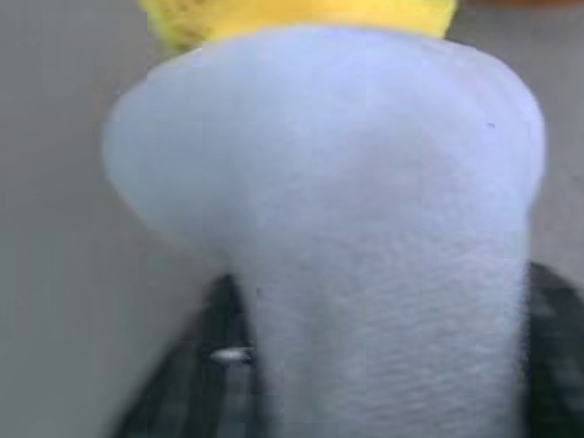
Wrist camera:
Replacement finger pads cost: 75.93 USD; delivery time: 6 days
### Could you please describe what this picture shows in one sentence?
A blurry close-up shows a soft-looking white object with a wide rounded top on a grey surface, with dark gripper fingers at the lower edges, something bright yellow behind it and a bit of orange in the top right corner.

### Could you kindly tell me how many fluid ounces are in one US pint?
There are 16 US fluid ounces in one US pint.

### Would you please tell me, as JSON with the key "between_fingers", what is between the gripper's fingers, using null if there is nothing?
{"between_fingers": "soft-looking white object"}

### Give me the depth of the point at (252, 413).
65 millimetres

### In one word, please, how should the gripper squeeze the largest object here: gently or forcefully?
Gently

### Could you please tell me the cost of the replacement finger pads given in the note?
75.93 USD

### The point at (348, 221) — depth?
72 millimetres

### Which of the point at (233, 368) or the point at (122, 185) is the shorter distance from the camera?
the point at (233, 368)

